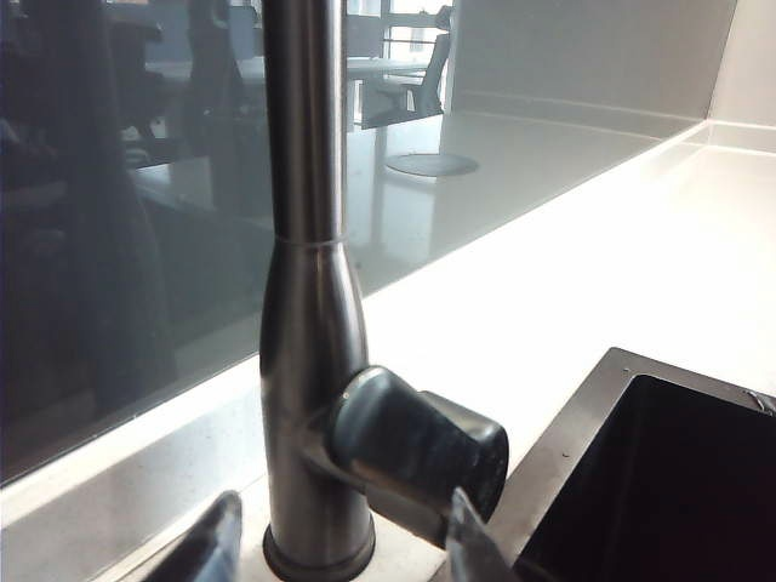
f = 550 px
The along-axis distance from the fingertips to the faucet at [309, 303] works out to 9.1cm.
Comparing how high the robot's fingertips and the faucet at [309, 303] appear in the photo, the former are lower.
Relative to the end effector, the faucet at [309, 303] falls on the left.
